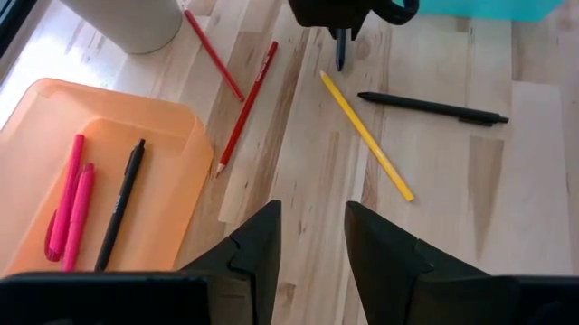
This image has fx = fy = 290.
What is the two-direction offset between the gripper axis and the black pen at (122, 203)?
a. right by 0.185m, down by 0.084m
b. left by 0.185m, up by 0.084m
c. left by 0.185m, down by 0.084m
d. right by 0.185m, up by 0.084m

c. left by 0.185m, down by 0.084m

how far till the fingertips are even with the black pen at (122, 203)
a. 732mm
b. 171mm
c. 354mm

b. 171mm

